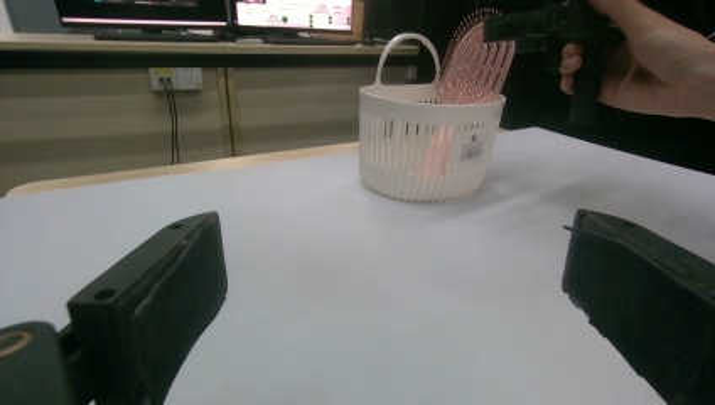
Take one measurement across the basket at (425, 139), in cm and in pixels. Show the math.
Actual span ≈ 14.3 cm
Opposite edges: (359, 104), (495, 139)
Span in the image = √((495 − 359)² + (139 − 104)²) = 140 px
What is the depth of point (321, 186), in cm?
39.7
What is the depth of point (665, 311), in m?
0.064
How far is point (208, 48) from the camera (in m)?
1.257
